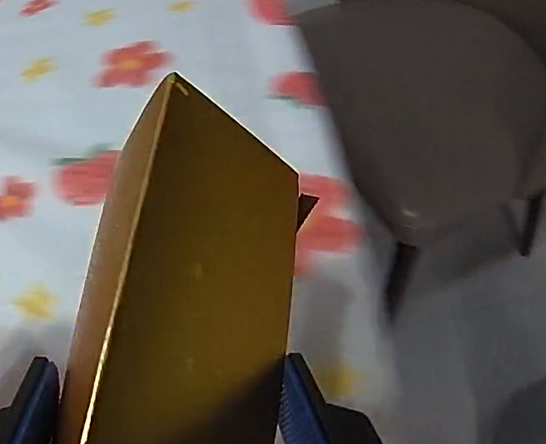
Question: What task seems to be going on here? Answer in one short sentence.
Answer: A gripper seems to be picking up or moving a gold box at a table.

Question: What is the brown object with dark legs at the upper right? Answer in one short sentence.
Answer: It is a chair.

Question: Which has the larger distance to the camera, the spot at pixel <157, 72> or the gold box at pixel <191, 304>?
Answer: spot at pixel <157, 72>

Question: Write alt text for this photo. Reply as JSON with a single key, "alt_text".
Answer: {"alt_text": "A gold box between two dark gripper fingers above a white floral tablecloth, with a brown chair nearby."}

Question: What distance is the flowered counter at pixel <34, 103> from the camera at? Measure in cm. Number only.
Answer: 34.7

